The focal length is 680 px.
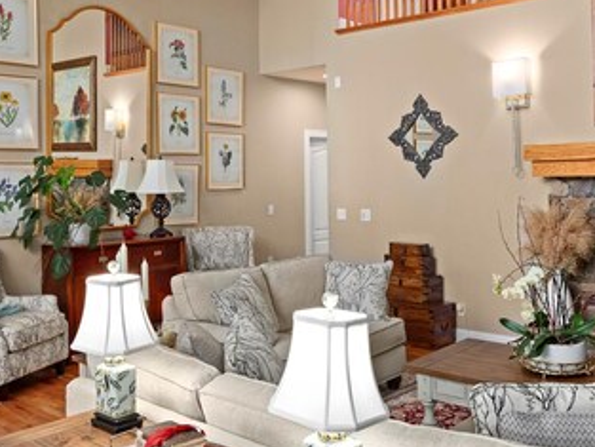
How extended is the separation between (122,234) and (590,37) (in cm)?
423

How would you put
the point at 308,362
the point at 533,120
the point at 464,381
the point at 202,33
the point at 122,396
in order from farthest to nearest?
the point at 202,33 → the point at 533,120 → the point at 464,381 → the point at 122,396 → the point at 308,362

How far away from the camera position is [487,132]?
5643 mm

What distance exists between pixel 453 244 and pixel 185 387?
4.08 meters

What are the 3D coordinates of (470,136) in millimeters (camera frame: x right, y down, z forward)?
(1498, -760, 5754)

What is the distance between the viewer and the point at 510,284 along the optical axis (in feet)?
18.1

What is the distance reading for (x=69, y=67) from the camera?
579 cm

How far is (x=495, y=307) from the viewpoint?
570cm

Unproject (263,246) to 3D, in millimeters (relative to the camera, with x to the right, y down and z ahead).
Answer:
(-374, 243, 7561)

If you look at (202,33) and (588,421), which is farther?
(202,33)

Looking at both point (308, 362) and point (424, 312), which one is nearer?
point (308, 362)

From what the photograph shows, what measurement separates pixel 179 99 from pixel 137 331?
479 centimetres

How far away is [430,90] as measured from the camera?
19.6 feet

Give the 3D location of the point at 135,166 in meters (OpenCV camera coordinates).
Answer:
(-1.49, -0.54, 6.31)

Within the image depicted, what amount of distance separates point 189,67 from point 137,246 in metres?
1.99

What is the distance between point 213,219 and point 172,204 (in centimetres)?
54

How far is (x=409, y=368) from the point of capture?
363 centimetres

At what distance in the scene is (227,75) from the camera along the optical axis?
281 inches

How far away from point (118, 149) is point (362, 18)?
108 inches

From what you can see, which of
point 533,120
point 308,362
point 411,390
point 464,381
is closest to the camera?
point 308,362

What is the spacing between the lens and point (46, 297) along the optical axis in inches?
201

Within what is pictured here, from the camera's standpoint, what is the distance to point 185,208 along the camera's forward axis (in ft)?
22.4
